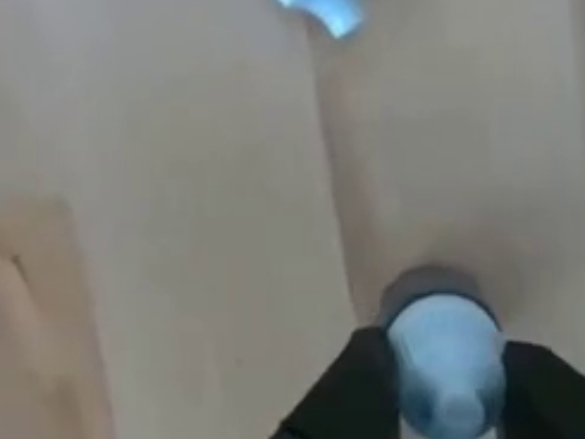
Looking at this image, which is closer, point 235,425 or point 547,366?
point 547,366

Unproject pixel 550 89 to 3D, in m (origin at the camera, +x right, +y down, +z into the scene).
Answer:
(0.045, -0.023, 0.130)

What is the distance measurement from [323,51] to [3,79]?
0.170ft

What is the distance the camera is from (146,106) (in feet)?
0.430

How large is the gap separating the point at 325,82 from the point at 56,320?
0.198ft

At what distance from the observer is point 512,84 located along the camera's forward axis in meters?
0.130

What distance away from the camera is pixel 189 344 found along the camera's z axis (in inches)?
5.30

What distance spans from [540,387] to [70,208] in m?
0.083

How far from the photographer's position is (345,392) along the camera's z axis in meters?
0.084

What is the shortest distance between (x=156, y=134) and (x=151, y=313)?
0.099 feet

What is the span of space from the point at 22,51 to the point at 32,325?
0.045 m

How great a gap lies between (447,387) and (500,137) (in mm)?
53

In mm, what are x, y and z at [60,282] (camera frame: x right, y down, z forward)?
(-38, 11, 134)

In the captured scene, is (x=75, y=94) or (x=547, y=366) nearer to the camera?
(x=547, y=366)

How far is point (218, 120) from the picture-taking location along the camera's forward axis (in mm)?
131

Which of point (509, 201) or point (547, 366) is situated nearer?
point (547, 366)

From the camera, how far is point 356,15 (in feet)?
0.396

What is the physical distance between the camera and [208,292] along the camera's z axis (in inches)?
5.26

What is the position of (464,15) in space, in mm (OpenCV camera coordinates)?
(29, -35, 129)

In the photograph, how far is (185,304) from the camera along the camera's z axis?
134 mm

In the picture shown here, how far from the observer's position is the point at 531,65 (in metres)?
0.130
